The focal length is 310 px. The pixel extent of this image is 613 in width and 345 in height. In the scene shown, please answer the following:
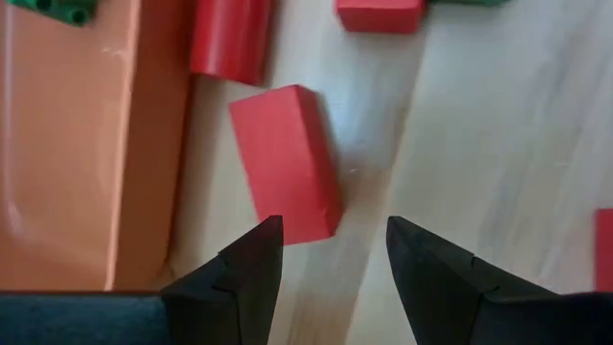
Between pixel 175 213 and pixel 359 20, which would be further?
pixel 175 213

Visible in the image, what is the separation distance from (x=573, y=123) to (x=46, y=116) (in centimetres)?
26.1

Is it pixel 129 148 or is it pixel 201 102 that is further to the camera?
pixel 201 102

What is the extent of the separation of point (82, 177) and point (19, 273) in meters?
0.057

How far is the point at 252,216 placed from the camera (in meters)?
0.161

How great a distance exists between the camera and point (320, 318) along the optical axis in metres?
0.161

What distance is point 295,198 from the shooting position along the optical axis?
125 mm

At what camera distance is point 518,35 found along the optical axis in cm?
12.4

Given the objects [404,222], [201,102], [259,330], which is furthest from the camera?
[201,102]

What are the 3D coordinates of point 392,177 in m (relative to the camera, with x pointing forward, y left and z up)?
(0.143, -0.039, -0.002)

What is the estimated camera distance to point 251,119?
0.123 metres

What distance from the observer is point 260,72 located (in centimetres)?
15.0

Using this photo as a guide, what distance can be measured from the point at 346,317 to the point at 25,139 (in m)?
0.208

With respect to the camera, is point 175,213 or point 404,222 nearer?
point 404,222

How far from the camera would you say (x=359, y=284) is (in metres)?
0.154

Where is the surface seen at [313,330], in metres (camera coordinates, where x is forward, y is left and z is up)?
(0.163, -0.004, -0.083)

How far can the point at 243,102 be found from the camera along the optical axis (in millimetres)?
123

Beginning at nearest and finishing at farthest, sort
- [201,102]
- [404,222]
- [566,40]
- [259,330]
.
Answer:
[259,330], [404,222], [566,40], [201,102]

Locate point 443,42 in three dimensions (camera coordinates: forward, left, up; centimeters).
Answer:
(13.1, -5.8, 5.5)

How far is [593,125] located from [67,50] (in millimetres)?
253

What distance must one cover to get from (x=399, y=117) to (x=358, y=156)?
0.081 ft

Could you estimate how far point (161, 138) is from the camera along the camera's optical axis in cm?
13.1
